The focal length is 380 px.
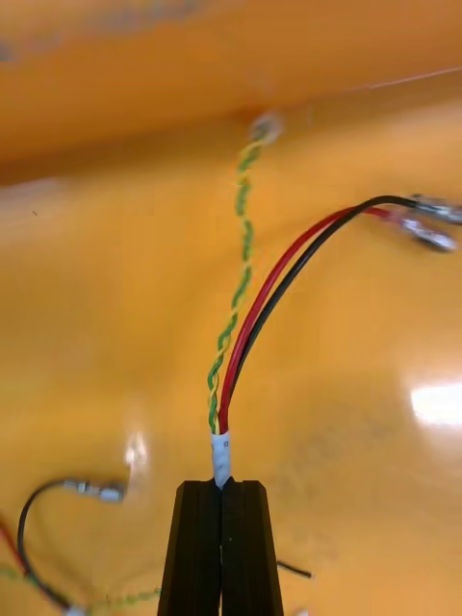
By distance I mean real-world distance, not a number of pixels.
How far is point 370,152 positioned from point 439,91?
0.071 ft

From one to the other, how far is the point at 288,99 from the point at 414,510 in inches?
6.01

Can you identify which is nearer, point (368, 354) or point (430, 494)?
point (368, 354)

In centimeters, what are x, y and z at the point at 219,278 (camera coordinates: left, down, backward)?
(0.1, -0.9, -11.3)

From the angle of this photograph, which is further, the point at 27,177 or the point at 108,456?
the point at 108,456

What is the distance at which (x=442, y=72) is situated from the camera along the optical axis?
9.4 cm

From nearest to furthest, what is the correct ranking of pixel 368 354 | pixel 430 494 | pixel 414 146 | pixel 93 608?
pixel 414 146
pixel 368 354
pixel 430 494
pixel 93 608

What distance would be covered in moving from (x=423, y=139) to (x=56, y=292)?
11.2 centimetres

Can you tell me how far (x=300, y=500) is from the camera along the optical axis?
0.472 ft

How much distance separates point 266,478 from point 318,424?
2.9cm

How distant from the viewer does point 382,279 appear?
11.4cm

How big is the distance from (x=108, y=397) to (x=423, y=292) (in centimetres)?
10.6

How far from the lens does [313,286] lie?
11.4 centimetres

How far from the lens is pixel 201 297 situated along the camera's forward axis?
0.377 feet

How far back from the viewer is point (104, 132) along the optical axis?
89mm

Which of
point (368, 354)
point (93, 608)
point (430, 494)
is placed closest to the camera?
point (368, 354)

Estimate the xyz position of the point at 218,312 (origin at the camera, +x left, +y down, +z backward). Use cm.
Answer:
(0.1, 0.1, -11.7)

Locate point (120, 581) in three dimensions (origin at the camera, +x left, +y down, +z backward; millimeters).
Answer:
(43, 116, -159)

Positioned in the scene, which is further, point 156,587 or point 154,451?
point 156,587

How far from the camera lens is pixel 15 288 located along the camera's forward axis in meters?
0.113

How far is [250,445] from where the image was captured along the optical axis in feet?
0.441

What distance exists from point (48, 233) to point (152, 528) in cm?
11.8

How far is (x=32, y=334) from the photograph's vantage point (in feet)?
0.388
